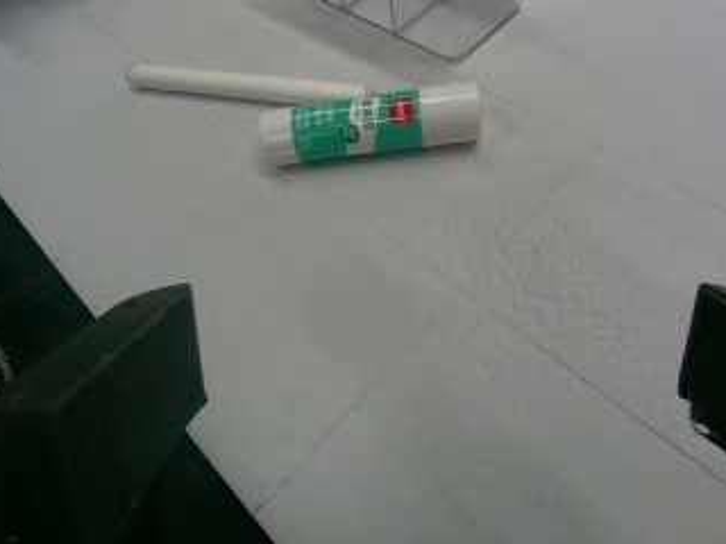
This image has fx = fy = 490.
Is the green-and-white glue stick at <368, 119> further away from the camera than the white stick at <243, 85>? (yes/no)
No.
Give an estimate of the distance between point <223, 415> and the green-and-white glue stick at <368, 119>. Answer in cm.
About 13.3 cm.
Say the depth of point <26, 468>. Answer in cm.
Point <26, 468> sits about 5.7 cm away.
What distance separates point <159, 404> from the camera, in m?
0.077 m or so.
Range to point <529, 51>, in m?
Roughly 0.246 m from the viewpoint.
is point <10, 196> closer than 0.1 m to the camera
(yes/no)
No.
